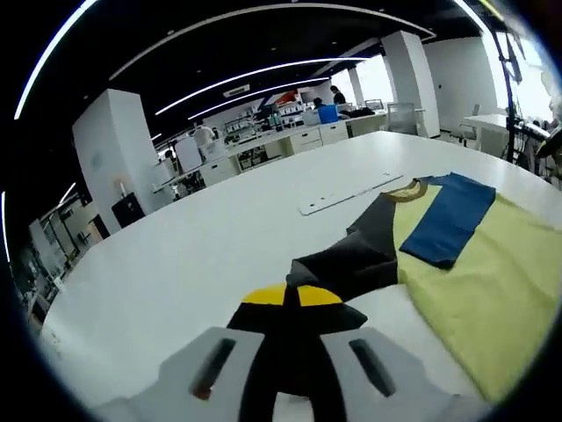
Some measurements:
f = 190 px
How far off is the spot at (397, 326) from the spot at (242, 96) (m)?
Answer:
7.044m or so.
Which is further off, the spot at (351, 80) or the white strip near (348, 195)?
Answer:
The spot at (351, 80) sits farther back.
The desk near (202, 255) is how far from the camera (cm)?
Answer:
36.3cm or so.
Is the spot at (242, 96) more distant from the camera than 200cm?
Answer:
yep
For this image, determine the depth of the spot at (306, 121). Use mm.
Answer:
Depth: 2796mm.
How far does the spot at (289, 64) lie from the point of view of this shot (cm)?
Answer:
Close to 410.8cm.
